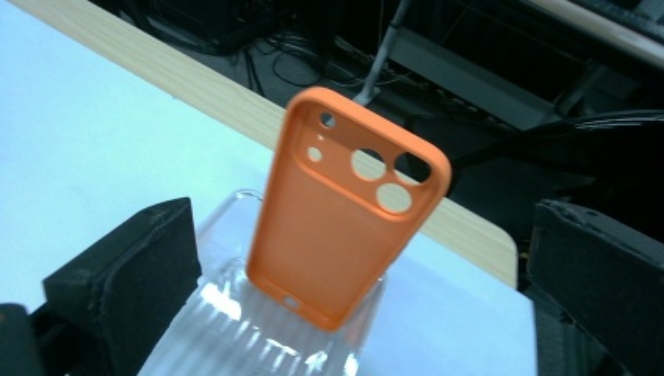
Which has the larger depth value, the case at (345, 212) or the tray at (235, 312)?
The tray.
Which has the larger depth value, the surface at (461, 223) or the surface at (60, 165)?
The surface at (461, 223).
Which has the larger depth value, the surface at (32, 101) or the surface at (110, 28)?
The surface at (110, 28).
